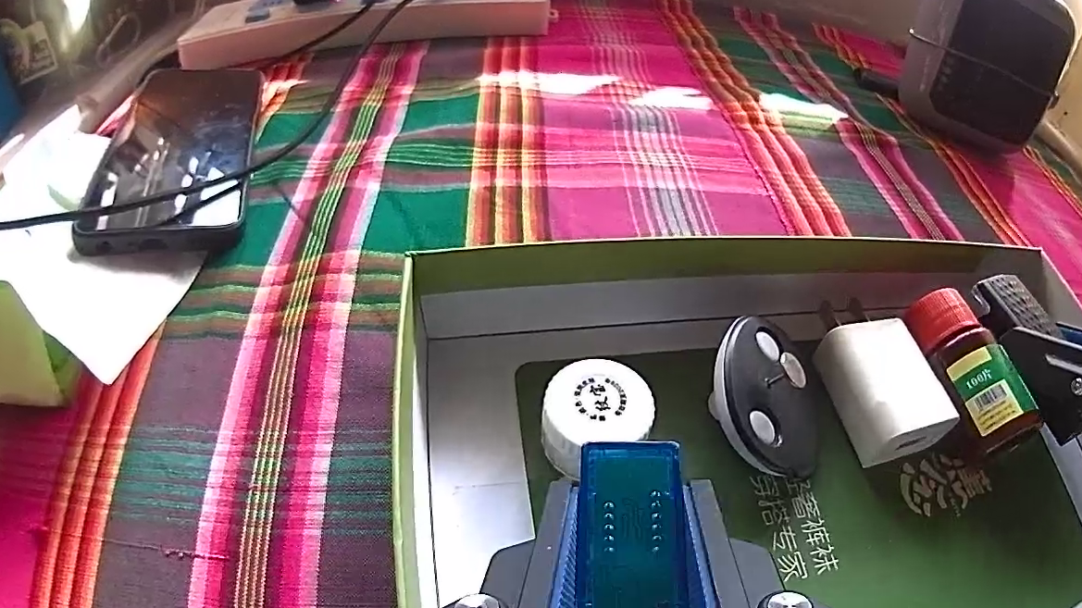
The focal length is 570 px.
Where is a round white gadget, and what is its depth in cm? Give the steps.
Location: (597, 396)
Opposite edges: (542, 440), (642, 379)
Apparent size = sqrt((642 - 542)^2 + (440 - 379)^2) = 117 px
Physical size: about 2.8 cm
Depth = focal length * physical size / apparent size = 570 * 2.8 / 117 = 13.6 cm
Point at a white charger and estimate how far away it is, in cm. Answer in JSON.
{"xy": [890, 401], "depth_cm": 14.7}
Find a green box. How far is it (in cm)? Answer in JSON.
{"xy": [1054, 568], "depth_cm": 14.0}
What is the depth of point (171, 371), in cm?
14.0
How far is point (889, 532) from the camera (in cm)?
14.3
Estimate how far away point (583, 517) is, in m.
0.112
